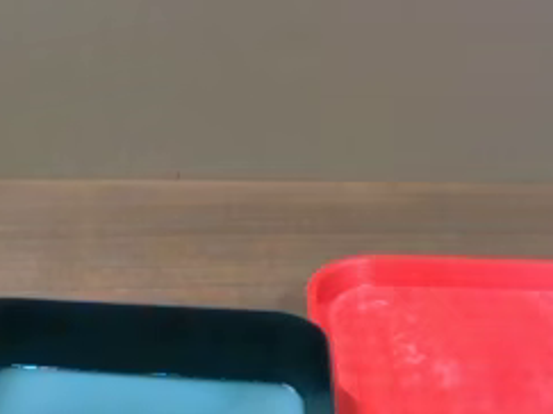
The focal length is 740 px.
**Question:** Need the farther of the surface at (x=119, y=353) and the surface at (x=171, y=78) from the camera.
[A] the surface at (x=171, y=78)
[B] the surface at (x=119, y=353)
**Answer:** A

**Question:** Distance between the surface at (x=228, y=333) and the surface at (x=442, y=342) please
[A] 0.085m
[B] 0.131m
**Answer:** B

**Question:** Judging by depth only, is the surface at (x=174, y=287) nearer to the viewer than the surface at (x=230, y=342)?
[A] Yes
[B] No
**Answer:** B

